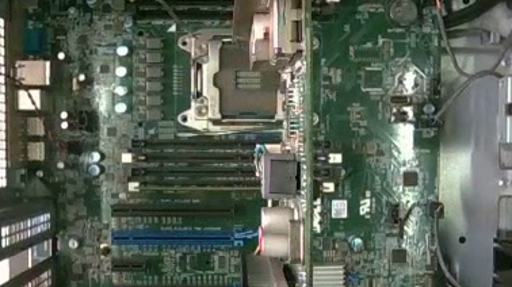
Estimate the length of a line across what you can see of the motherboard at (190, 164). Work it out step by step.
True size ≈ 29.9 cm
Opposite edges: (28, 168), (437, 159)
Size in pixels = sqrt((437 - 28)^2 + (168 - 159)^2) = 409 px
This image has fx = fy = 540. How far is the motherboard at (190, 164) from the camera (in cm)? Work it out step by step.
Distance from the camera = focal length * true size / size in pixels = 540 * 29.9 / 409 = 39.5 cm
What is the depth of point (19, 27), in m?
0.373
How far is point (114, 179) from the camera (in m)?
0.392
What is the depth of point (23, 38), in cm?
37.6
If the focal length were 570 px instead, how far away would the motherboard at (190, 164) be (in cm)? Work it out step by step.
Distance from the camera = focal length * true size / size in pixels = 570 * 29.9 / 409 = 41.7 cm
